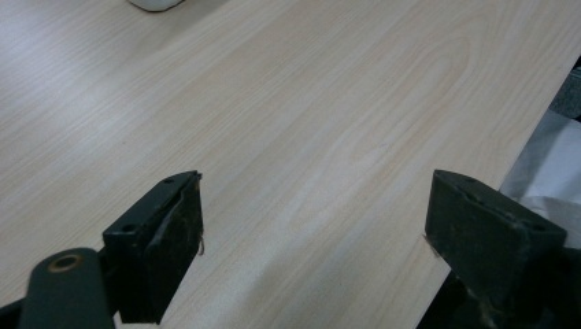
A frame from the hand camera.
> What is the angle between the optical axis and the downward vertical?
31°
